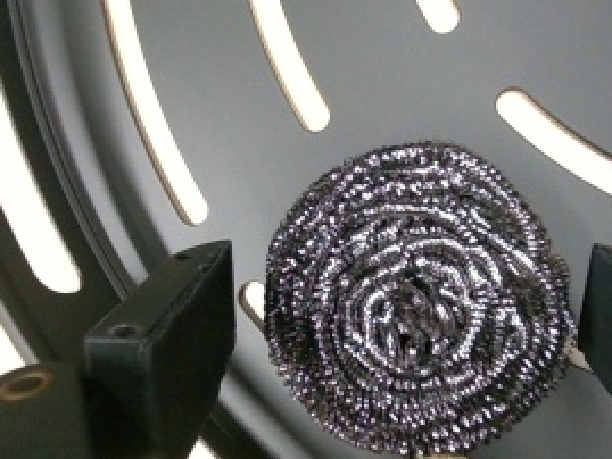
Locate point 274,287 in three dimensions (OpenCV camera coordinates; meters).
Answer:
(-0.005, 0.009, 0.079)

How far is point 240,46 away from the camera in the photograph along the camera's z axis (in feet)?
0.441

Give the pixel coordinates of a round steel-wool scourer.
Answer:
(419,303)

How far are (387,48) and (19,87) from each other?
0.104m

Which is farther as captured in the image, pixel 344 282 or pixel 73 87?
pixel 73 87

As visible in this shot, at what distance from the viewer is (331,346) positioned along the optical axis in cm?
8.9

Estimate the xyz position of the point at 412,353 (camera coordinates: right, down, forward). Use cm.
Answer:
(1.8, 2.1, 8.3)

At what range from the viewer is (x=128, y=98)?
141 mm

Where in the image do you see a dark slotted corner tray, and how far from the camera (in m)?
[513,39], 0.117 m

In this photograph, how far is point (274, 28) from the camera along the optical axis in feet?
0.434

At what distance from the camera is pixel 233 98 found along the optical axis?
0.442ft

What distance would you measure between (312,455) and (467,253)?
7.6 centimetres

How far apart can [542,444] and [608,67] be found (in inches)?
3.67

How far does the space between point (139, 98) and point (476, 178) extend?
0.097m

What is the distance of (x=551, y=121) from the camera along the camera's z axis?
115mm

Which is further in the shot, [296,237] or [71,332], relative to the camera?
[71,332]

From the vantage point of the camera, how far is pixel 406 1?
4.89 inches

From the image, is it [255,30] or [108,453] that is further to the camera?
[255,30]

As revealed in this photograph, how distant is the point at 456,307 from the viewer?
3.20 inches
